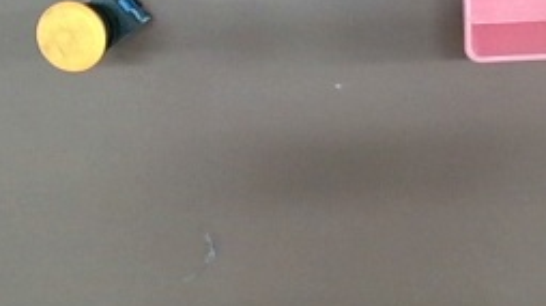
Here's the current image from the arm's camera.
1. To drop the yellow button located at (74, 37) out of the shot soonest, which way should the camera pan, right or left?
Right
2. To hide the yellow button located at (74, 37), which half of the photo should you cover, the left or right?
Left
